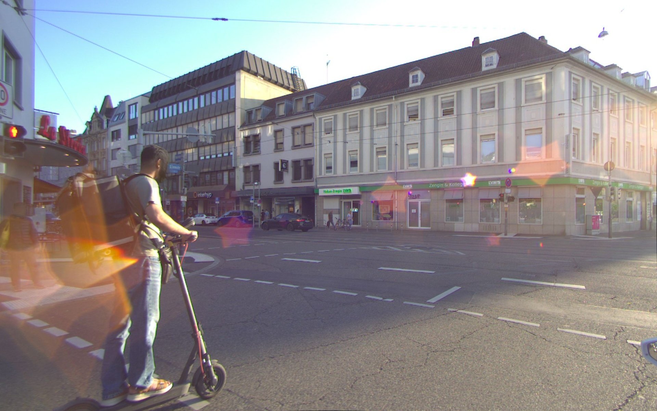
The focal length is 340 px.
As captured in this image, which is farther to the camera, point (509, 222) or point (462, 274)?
point (509, 222)

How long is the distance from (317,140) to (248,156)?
10.1 meters

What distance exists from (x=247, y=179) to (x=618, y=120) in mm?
35612

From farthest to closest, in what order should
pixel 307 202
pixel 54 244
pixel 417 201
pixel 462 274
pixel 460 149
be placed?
pixel 307 202 > pixel 417 201 > pixel 460 149 > pixel 462 274 > pixel 54 244

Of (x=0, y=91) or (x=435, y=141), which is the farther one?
(x=435, y=141)

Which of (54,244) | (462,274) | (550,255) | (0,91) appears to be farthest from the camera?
(550,255)

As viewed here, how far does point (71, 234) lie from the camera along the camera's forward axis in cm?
210

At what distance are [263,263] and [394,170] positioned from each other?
21.3 m

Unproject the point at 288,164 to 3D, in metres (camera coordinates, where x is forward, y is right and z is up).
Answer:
(36.00, -4.48, 4.50)

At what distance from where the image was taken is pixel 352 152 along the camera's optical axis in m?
31.8

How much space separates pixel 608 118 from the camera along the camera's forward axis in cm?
2602

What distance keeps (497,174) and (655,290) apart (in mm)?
19641

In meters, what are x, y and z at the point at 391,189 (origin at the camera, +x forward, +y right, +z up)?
(29.15, 5.25, 1.50)

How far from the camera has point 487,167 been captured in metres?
24.8

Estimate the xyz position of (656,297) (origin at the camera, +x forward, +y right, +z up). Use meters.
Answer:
(5.78, 5.59, -1.47)

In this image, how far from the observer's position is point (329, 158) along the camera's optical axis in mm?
33437

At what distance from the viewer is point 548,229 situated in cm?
2269

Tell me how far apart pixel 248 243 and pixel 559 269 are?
38.4 feet

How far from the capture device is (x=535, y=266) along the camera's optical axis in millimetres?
8698

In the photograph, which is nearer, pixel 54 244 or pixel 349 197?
pixel 54 244

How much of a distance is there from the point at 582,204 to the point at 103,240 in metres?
28.8

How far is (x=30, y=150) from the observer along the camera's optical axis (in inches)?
397

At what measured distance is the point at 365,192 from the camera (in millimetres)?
30587
